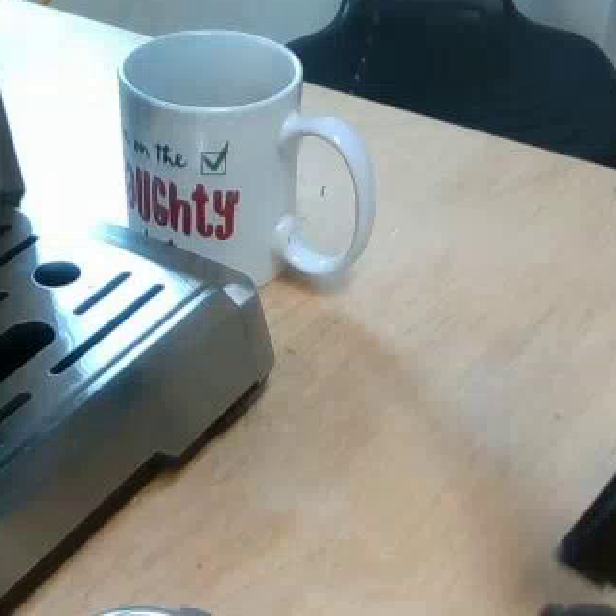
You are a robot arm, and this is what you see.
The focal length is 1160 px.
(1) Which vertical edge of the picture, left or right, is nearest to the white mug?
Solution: left
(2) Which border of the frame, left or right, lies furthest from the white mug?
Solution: right
